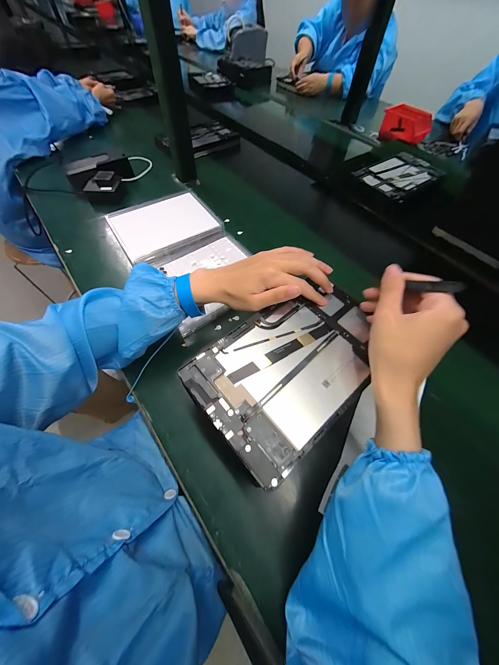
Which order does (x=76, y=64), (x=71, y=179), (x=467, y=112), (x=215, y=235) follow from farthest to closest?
(x=76, y=64) → (x=467, y=112) → (x=71, y=179) → (x=215, y=235)

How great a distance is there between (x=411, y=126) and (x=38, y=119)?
1.140m

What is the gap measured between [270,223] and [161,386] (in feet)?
1.506

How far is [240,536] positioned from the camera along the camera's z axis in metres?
0.274

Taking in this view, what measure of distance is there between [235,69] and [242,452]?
1.580 m

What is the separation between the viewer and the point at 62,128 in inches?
26.79

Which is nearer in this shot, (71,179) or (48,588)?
(48,588)

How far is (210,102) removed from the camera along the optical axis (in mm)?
1043

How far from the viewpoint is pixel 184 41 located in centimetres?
144.2

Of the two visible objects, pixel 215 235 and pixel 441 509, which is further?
pixel 215 235

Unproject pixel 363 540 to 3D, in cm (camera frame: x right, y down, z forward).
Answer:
(9.3, 16.9, 18.9)

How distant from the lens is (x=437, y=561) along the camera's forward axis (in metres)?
0.177

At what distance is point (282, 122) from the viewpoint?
42.28 inches

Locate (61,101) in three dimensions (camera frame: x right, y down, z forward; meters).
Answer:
(-0.554, -0.680, 0.683)

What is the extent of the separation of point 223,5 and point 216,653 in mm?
2705

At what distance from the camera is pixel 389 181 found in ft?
2.014

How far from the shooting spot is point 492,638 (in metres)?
0.285

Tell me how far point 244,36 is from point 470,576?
1973mm

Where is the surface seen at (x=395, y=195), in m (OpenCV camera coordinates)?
(0.365, -0.344, 0.581)

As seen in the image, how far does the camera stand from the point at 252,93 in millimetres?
1050

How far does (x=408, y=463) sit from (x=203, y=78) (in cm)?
160.2

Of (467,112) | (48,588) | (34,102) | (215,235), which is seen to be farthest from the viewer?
(467,112)

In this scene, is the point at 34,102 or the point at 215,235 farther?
the point at 34,102
